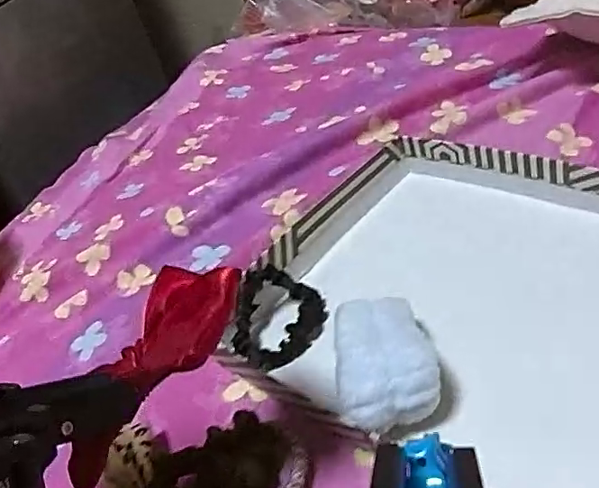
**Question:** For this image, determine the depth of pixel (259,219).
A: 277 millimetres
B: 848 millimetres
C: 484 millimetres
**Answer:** C: 484 millimetres

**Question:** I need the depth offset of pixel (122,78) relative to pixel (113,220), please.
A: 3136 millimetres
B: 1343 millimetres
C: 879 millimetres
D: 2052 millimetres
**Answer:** C: 879 millimetres

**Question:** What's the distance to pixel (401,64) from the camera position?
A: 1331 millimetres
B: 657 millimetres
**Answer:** B: 657 millimetres

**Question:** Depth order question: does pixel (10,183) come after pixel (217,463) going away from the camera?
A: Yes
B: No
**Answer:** A: Yes

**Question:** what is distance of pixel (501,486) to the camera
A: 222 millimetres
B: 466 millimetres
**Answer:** A: 222 millimetres

